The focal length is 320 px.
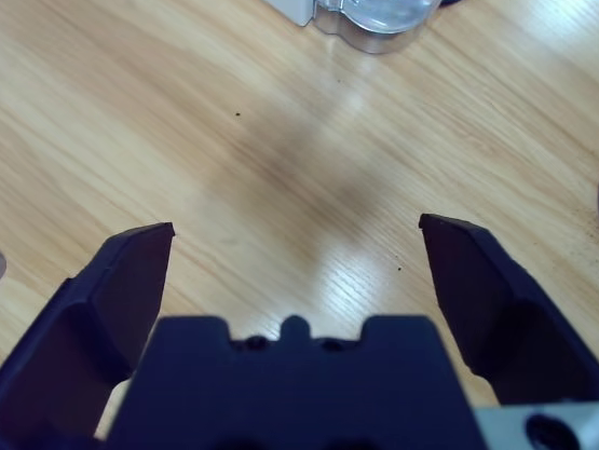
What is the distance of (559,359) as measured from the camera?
0.207 feet

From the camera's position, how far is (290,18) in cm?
23.0

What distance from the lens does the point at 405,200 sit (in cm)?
23.1

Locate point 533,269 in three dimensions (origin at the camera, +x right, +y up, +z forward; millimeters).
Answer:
(166, -31, 227)

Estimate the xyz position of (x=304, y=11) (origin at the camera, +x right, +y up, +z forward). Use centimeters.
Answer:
(0.3, 13.8, 21.4)

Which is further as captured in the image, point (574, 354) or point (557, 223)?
point (557, 223)

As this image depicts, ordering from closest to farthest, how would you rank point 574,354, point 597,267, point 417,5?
point 574,354 → point 417,5 → point 597,267

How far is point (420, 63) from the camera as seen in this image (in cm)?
23.1

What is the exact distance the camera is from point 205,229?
0.771 ft

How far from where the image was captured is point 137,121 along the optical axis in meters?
0.237

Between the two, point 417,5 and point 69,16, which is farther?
point 69,16

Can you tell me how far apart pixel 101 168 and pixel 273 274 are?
0.492 feet

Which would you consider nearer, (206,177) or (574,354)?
(574,354)

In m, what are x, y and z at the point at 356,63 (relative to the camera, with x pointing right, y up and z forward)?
(0.040, 0.114, 0.232)

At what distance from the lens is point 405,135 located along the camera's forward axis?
231 mm

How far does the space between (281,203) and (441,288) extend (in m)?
0.146

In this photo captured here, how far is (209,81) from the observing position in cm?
23.5

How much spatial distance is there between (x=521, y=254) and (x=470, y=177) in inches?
2.58

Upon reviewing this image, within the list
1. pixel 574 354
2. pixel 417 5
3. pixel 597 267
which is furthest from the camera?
pixel 597 267

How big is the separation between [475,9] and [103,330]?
0.288m

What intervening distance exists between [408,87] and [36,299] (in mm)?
319

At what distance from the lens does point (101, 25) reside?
0.780 feet

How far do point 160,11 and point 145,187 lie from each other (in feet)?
0.419
